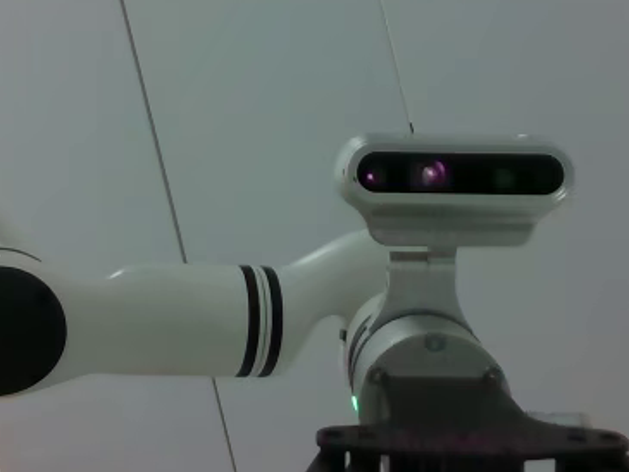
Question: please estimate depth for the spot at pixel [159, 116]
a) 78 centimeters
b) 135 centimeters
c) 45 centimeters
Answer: b

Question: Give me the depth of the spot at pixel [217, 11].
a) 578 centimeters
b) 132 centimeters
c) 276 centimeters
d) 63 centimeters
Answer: b

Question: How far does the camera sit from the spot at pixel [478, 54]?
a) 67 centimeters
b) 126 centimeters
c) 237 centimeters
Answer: b

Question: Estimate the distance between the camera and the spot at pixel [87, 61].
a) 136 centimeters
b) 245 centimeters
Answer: a

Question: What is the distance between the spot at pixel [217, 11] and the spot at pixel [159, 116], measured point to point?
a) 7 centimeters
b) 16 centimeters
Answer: b

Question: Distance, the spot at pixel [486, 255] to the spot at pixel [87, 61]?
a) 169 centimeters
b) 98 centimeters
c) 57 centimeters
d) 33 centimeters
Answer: c

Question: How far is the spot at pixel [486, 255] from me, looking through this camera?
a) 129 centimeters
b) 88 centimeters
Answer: a

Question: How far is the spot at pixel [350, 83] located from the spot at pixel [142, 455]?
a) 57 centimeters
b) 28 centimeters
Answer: a

